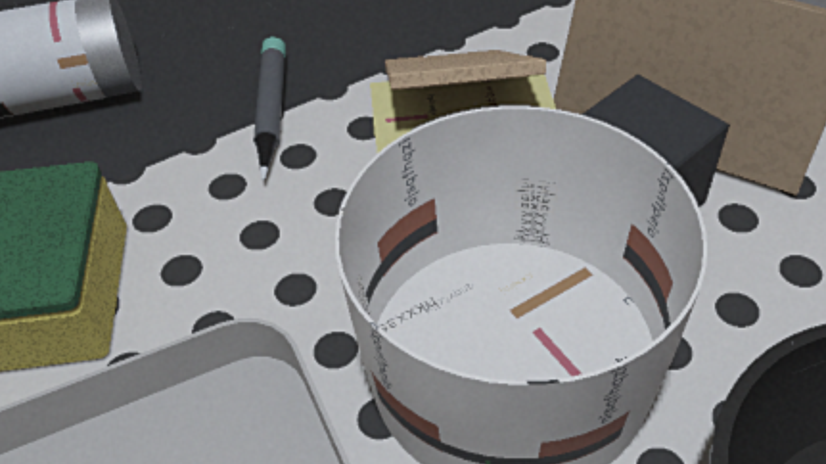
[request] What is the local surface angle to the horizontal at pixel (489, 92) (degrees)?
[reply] 0°
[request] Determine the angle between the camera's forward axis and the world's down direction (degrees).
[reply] 42°
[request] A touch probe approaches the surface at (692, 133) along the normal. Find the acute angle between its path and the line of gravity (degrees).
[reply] 0°
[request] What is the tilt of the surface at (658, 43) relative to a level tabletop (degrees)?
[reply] 69°
